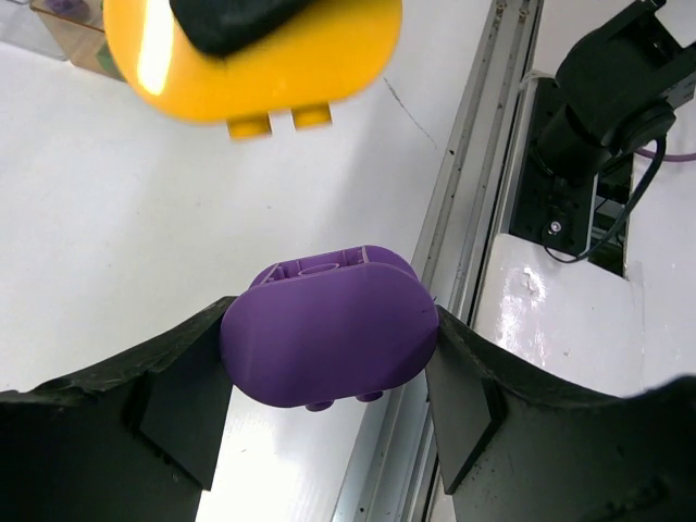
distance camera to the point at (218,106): 0.094m
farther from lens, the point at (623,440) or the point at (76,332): the point at (76,332)
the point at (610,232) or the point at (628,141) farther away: the point at (610,232)
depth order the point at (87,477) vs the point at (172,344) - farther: the point at (172,344)
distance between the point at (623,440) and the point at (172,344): 0.090m
